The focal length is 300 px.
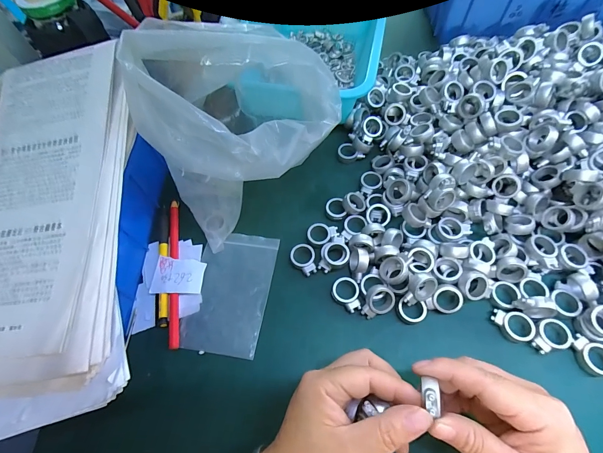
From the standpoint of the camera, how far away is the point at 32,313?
0.202 m

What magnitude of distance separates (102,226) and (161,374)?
0.144m

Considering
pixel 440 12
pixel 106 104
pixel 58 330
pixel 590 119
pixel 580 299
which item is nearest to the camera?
pixel 58 330

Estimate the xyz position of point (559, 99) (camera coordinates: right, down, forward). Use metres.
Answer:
(0.294, -0.145, 0.346)

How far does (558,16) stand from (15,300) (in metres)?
0.729

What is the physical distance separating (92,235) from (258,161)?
12.9 cm

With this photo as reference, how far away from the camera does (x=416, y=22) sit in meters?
0.509

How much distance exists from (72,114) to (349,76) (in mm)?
347

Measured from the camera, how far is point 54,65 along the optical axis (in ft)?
0.877

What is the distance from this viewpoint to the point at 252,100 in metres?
0.341

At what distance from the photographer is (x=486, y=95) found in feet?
1.124

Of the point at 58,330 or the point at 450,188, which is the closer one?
the point at 58,330

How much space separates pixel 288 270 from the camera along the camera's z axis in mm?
318

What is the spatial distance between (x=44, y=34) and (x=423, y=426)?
1.496 ft

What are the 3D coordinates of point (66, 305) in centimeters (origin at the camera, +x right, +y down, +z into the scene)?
(-15.2, 5.1, 19.7)

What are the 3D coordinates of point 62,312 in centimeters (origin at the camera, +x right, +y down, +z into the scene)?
(-15.4, 5.5, 19.5)

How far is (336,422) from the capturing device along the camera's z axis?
19.2 centimetres

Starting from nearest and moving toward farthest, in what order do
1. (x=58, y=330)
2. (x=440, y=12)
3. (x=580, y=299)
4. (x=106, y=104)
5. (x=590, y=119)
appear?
(x=58, y=330), (x=106, y=104), (x=580, y=299), (x=590, y=119), (x=440, y=12)

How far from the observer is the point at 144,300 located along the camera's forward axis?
1.011ft

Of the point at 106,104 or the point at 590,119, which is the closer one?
the point at 106,104

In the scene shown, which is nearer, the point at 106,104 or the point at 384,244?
the point at 106,104

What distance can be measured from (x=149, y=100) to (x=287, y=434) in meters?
0.251

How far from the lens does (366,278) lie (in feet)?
0.991
